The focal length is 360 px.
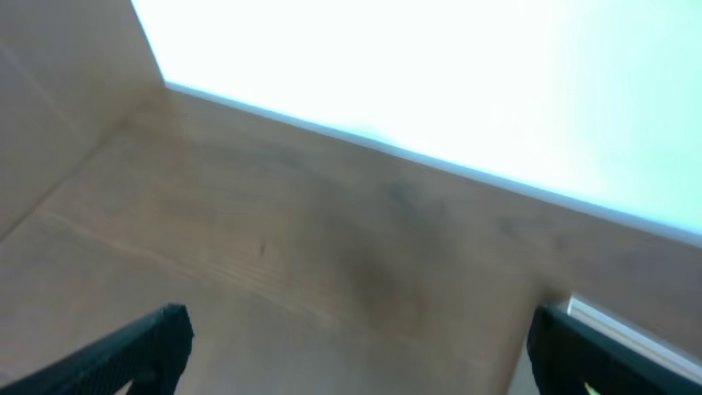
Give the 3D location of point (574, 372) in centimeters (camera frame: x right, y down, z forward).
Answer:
(4.9, 3.9, 7.9)

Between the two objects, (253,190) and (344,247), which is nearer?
(344,247)

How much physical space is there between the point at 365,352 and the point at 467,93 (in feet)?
1.340

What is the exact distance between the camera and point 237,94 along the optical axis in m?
0.714

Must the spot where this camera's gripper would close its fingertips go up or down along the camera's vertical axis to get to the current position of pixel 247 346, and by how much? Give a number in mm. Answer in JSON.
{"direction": "down", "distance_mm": 160}

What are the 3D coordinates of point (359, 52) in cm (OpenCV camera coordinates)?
(0.8, -22.8, 55.7)

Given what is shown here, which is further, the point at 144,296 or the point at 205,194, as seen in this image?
the point at 205,194

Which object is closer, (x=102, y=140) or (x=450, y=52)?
(x=450, y=52)

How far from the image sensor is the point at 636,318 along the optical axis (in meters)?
0.529

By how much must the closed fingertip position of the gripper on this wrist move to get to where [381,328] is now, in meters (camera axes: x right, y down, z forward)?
(0.039, 0.147, 0.397)

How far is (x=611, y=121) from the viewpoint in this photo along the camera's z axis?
0.510 m

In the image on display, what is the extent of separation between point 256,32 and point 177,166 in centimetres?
26.7

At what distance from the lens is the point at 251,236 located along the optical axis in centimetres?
55.6

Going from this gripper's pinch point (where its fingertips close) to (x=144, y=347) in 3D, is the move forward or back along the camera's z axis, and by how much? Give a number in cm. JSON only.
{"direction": "back", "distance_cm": 1.8}

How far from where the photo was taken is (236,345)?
464 millimetres

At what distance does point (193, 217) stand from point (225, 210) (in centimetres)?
5.0

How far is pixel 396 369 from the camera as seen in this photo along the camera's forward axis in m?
0.463

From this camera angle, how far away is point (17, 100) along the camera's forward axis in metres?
0.491

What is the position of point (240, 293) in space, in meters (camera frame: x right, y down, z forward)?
(-0.160, 0.135, 0.503)

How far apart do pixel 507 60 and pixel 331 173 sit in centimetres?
32.8

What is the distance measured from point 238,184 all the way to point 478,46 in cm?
43.2

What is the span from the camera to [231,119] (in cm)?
69.9

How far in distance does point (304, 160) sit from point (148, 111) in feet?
1.084

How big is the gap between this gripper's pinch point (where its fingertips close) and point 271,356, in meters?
0.417

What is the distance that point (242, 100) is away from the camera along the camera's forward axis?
0.723 metres

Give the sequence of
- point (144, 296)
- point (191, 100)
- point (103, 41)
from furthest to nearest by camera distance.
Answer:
point (191, 100), point (103, 41), point (144, 296)

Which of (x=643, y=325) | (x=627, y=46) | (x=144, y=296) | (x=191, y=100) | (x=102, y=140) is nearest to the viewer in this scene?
(x=627, y=46)
